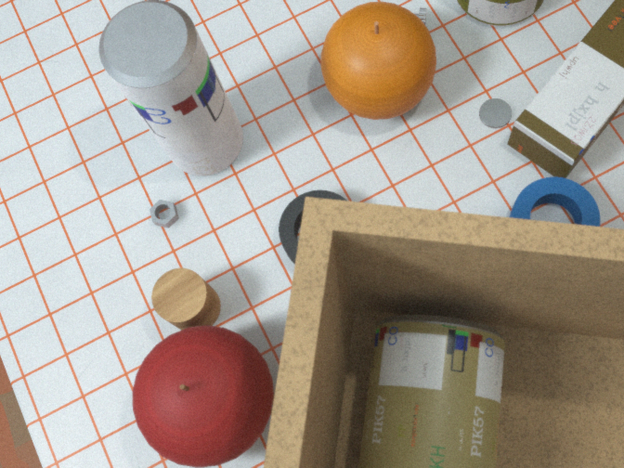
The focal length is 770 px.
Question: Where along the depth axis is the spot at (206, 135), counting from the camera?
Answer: Around 0.473 m

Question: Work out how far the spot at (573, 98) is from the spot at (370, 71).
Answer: Around 0.130 m

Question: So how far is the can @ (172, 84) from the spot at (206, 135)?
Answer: Around 0.067 m

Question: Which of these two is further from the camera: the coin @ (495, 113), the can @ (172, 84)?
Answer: The coin

